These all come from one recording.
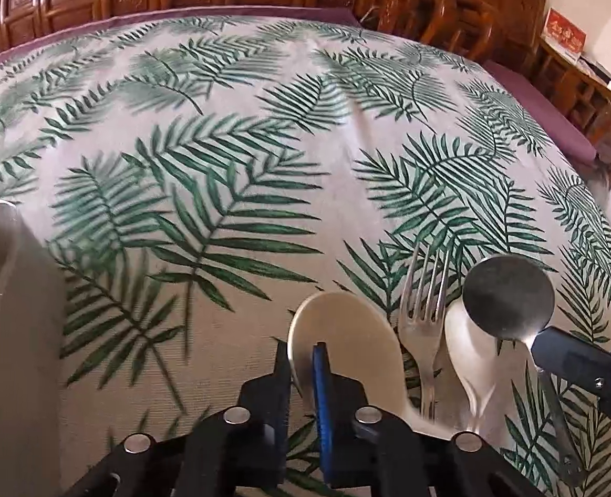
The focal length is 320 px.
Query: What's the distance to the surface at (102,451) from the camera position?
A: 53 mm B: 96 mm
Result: B: 96 mm
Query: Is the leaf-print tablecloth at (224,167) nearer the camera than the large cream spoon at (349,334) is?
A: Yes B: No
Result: B: No
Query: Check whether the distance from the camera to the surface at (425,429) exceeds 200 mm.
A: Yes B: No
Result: B: No
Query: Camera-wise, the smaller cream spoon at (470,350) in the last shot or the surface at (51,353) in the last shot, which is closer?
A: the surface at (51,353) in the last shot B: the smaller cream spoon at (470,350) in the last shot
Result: A: the surface at (51,353) in the last shot
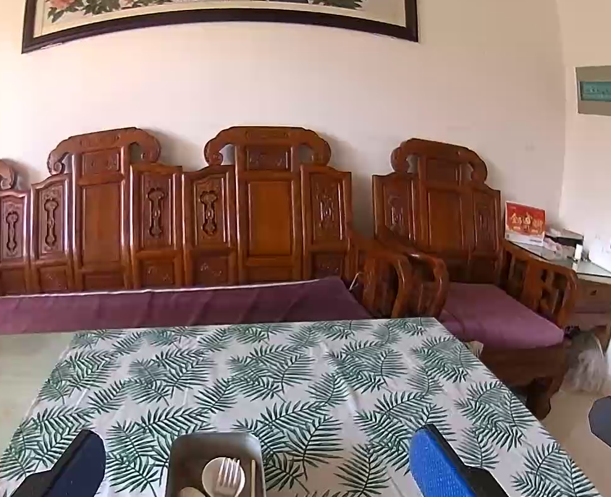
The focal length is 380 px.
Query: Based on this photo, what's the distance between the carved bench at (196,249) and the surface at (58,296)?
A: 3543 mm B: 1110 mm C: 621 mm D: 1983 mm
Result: C: 621 mm
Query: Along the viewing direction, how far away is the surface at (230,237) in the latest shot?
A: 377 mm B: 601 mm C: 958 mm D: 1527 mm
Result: D: 1527 mm
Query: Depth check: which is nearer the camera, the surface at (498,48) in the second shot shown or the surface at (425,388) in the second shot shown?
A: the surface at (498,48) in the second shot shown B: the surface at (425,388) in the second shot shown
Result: B: the surface at (425,388) in the second shot shown
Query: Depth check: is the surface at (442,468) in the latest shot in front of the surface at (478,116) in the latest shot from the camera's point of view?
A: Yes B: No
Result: A: Yes
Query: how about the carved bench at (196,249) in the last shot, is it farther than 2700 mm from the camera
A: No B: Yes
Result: A: No
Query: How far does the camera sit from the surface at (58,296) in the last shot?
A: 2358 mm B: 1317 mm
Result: B: 1317 mm
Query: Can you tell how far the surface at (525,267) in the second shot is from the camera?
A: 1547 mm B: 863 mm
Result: A: 1547 mm
